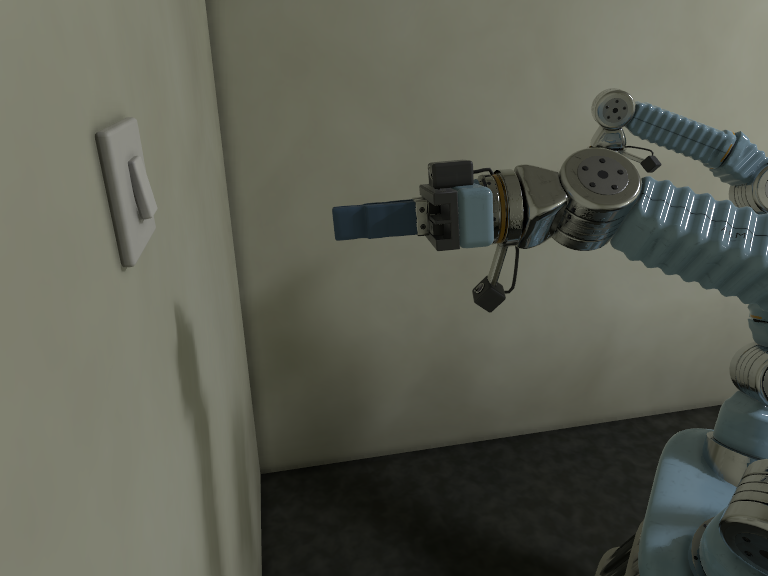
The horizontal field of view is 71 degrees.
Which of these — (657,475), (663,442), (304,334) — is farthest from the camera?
(663,442)

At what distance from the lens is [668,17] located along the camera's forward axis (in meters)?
1.429

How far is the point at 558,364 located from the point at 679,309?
0.459 m

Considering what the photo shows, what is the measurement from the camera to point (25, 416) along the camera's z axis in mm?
204

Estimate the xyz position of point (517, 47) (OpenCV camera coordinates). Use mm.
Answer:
(341, -615, 1375)

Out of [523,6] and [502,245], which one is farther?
[523,6]

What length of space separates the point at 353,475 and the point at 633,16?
154.2 centimetres

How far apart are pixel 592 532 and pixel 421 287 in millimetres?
842

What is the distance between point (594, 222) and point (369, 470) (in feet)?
4.749

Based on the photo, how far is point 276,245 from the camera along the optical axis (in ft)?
4.728

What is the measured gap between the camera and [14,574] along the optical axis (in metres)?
0.186

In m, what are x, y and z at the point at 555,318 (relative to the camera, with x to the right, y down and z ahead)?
(0.554, 0.098, 1.736)

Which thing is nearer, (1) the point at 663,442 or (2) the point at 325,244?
(2) the point at 325,244

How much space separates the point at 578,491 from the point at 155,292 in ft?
5.167

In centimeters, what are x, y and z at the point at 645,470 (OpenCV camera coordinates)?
(84.7, 59.1, 174.0)

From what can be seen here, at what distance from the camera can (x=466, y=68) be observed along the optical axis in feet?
4.487

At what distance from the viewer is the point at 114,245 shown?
339 mm

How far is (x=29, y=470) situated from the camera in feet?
0.668

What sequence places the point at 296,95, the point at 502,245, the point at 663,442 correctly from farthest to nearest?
the point at 663,442 > the point at 296,95 > the point at 502,245

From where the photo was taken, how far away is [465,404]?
179.5 centimetres

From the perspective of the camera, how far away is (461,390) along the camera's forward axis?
176.8 centimetres

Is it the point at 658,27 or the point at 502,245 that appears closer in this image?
the point at 502,245

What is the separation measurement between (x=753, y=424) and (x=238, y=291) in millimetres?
1185
